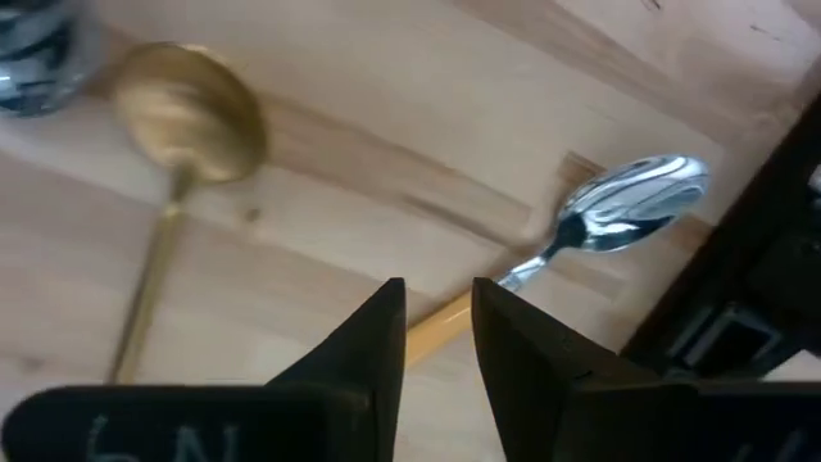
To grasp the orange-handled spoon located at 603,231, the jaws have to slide right.
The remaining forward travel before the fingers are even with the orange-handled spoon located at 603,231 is 7.4 centimetres.
